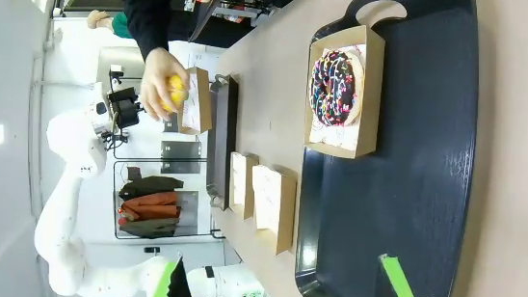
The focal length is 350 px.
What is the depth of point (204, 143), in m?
4.370
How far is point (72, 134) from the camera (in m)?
0.684
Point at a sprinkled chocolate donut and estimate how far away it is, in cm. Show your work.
Location: (335, 74)
Edge pixels: (332, 125), (339, 51)
Size in the image = sqrt((339 - 332)^2 + (125 - 51)^2) = 74 px
Real size ≈ 8.8 cm
Depth = focal length * real size / size in the image = 350 * 8.8 / 74 = 41.6 cm
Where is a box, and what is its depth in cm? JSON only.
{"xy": [356, 137], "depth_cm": 37.0}
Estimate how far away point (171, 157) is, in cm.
423.8
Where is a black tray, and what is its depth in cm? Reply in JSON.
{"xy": [393, 201], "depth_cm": 35.7}
